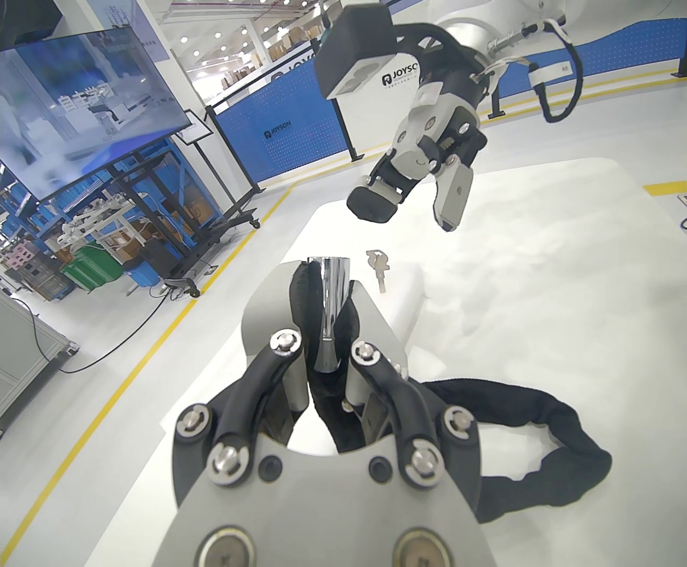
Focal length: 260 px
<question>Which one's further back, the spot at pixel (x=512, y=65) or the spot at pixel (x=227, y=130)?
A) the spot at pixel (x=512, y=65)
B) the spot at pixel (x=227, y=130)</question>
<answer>B</answer>
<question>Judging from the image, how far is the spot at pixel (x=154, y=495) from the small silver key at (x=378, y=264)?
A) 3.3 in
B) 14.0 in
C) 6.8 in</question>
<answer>B</answer>
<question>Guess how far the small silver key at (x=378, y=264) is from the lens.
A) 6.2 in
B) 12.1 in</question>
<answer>B</answer>
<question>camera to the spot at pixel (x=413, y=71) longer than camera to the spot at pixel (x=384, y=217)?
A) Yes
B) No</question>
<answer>A</answer>
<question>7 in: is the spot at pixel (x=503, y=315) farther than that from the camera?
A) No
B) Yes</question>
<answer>B</answer>
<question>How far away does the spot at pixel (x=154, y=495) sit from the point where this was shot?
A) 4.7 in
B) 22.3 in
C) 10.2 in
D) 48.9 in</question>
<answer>C</answer>
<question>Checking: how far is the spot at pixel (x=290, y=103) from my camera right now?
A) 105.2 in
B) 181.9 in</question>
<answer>A</answer>
